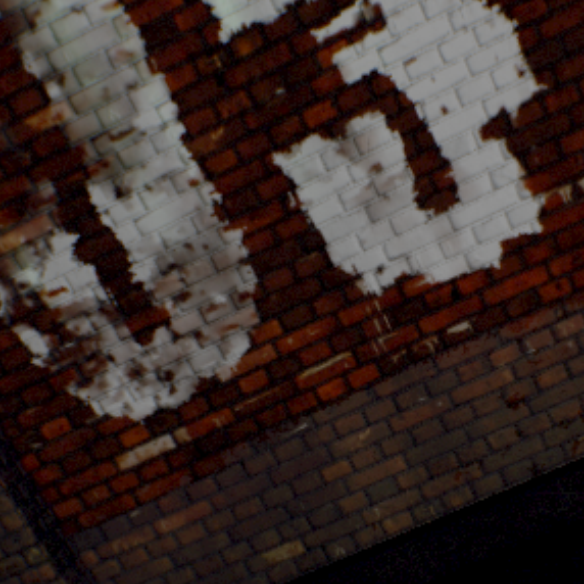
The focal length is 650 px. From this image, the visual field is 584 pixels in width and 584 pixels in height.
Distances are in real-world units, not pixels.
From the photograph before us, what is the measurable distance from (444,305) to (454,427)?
58 centimetres

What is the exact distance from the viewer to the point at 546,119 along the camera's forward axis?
2740 millimetres

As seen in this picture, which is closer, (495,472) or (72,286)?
(495,472)

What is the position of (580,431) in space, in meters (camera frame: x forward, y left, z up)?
(2.84, -1.35, -0.65)

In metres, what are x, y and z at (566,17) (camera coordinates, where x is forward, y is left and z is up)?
(2.69, -1.14, 1.12)

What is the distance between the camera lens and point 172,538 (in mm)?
3179

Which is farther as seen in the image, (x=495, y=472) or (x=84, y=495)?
(x=84, y=495)

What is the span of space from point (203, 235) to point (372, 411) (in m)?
1.09

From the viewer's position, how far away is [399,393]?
116 inches

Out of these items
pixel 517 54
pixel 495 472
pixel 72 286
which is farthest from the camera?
pixel 72 286

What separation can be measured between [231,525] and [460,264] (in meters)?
1.65

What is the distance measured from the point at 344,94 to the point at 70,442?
2012 millimetres

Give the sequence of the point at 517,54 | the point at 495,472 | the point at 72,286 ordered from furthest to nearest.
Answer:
the point at 72,286, the point at 495,472, the point at 517,54

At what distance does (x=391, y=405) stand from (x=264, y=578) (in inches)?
42.8

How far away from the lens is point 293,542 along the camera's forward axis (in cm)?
310

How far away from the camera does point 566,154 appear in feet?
8.99

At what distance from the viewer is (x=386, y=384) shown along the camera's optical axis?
9.68ft

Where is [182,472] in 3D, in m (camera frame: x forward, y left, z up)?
(3.13, 0.51, -0.87)

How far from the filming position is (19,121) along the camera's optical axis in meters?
3.06

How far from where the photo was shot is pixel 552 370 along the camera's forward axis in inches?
112

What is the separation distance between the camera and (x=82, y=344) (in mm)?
3131

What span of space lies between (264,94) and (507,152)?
1052 millimetres

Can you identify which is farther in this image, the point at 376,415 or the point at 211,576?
the point at 211,576
